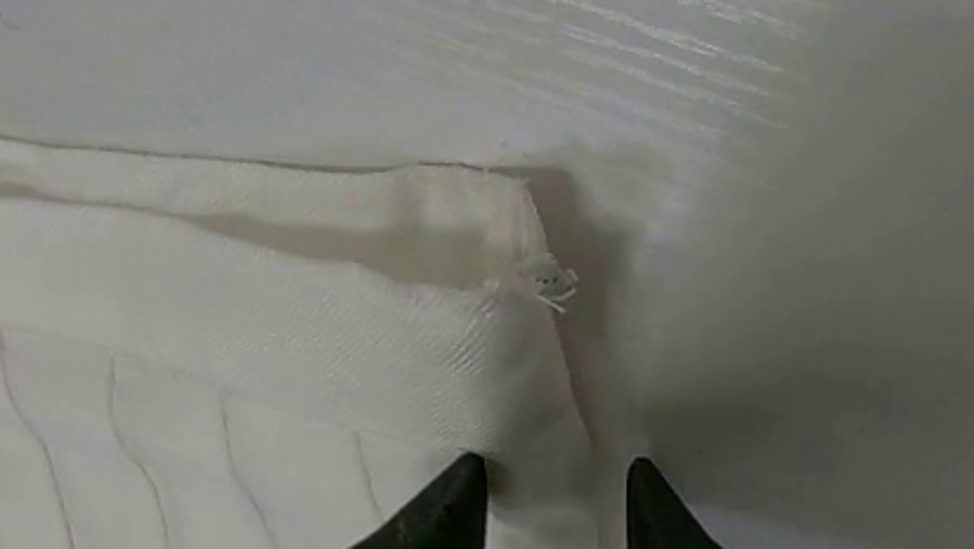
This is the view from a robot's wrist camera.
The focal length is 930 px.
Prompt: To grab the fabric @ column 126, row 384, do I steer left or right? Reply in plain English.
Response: Left, judging by the image.

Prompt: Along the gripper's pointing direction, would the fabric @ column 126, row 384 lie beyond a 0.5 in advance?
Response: yes

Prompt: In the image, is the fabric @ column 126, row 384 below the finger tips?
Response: No.

